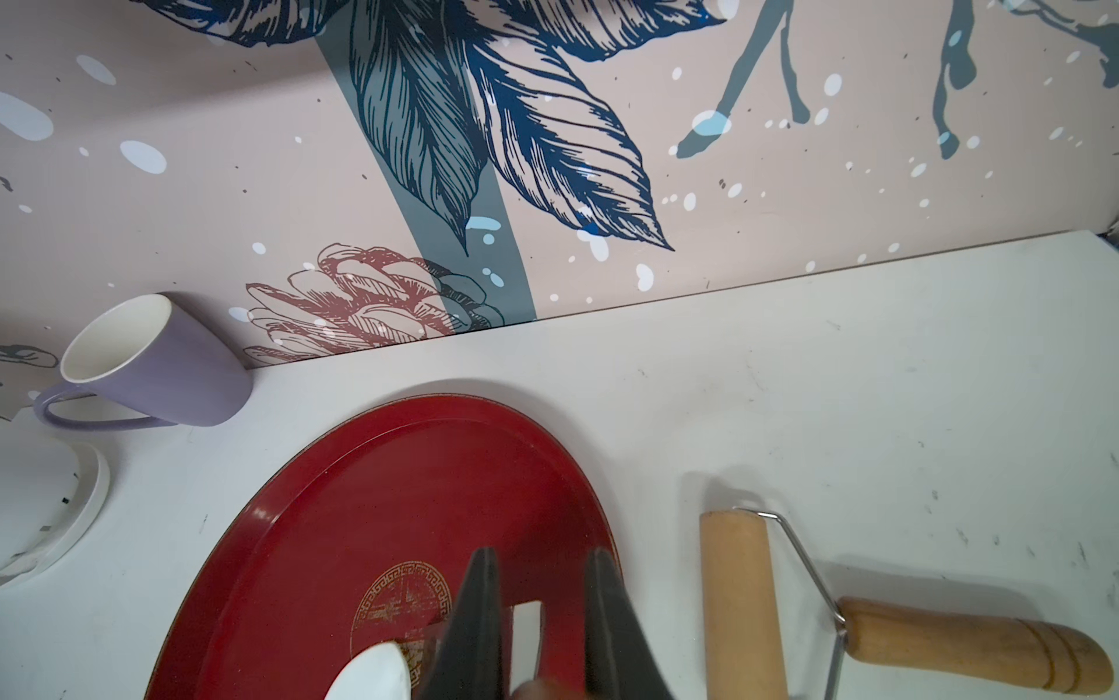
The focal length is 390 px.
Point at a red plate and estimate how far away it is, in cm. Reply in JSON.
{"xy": [335, 567], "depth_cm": 29.1}
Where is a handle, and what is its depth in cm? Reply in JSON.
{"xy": [1020, 652], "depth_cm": 19.4}
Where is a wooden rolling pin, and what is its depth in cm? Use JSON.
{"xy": [740, 596], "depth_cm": 21.5}
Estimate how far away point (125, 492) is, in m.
0.35
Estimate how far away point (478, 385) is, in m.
0.37
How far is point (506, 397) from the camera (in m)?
0.35
